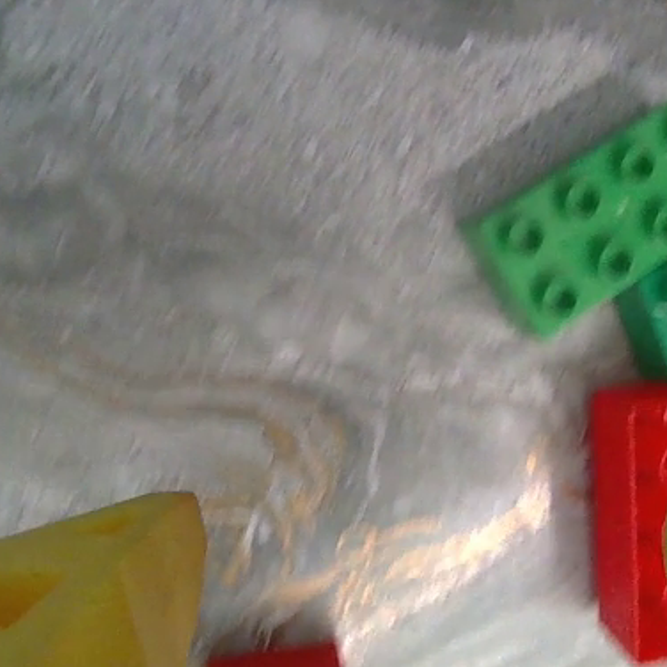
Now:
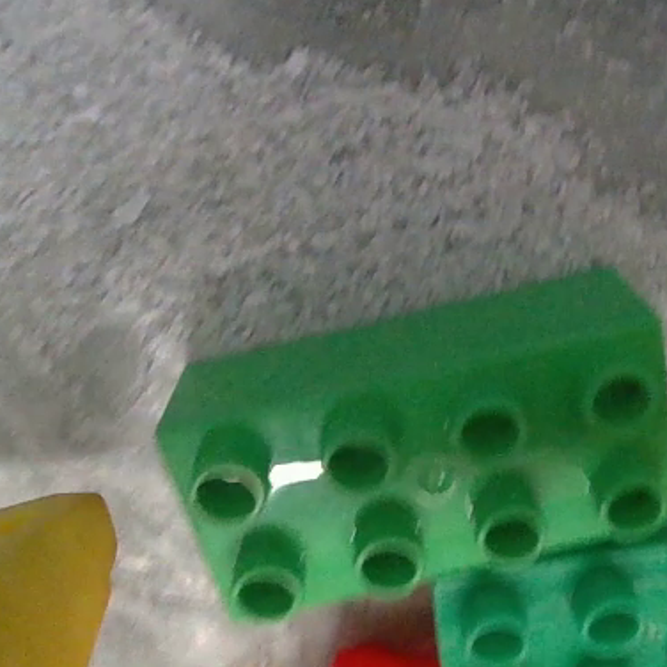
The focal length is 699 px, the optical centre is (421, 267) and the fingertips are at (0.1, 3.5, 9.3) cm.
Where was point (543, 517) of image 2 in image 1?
out of view
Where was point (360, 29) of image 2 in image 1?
[492, 18]
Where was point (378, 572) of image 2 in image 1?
[613, 269]
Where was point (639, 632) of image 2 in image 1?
out of view
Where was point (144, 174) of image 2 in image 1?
[407, 123]
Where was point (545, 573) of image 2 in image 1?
out of view
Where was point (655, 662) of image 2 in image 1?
out of view
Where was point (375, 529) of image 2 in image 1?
[602, 244]
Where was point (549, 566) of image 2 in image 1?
out of view
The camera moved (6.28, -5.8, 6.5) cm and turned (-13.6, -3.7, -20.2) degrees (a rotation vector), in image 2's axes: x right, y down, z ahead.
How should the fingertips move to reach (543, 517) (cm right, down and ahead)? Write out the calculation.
Same point in image 1: out of view, so can't triangulate
Depth by eye ≈ 9.0 cm
Right of the camera = (x - centre x) * depth / focal length = (543 - 421) * 9.0 / 699 = 1.6 cm
Down from the camera = (y - centre y) * depth / focal length = (517 - 267) * 9.0 / 699 = 3.2 cm
Offset = (right, down, depth) - fingertips = (1.6, 3.2, 9.0) - (0.1, 3.5, 9.3) = (1.5, -0.3, -0.3) cm
Between the fingers? yes
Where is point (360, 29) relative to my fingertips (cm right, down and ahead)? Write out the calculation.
Same point in image 1: (492, 18)
Lens distortion: small
Corrected for the turn = (492, 18) rotated by (13.6, 3.7, 20.2) degrees = (673, -136)
Disparity in x = 673 - 360 = 313 px
Pixels from centre = 673 - 421 = 252 px
Depth = (focal length * move right - pixels from centre * move ahead) / disparity = (699 * 6.28 - 252 * 6.5) / 313 = (4389.72 - 1638) / 313 = 2751.72 / 313 = 8.8 cm
Right of the camera = (x - centre x) * depth / focal length = (360 - 421) * 8.8 / 699 = -0.8 cm
Down from the camera = (y - centre y) * depth / focal length = (29 - 267) * 8.8 / 699 = -3.0 cm
Offset = (right, down, depth) - fingertips = (-0.8, -3.0, 8.8) - (0.1, 3.5, 9.3) = (-0.9, -6.5, -0.5) cm
Between the fingers? no
